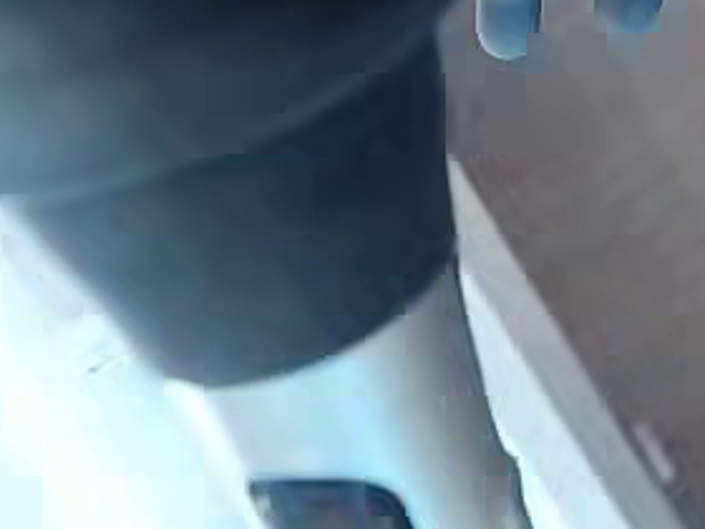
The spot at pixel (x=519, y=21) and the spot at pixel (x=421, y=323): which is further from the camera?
The spot at pixel (x=519, y=21)

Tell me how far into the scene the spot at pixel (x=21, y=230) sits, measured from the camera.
73 millimetres

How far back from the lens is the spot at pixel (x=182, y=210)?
69 millimetres

